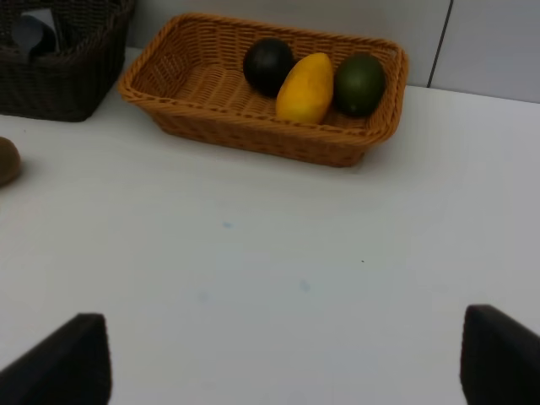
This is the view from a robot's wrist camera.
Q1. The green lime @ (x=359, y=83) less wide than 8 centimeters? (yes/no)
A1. yes

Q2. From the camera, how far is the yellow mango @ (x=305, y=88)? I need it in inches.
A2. 21.8 inches

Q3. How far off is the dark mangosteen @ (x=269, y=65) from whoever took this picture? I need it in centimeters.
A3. 59.9 centimeters

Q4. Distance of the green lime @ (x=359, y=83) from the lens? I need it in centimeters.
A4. 57.5 centimeters

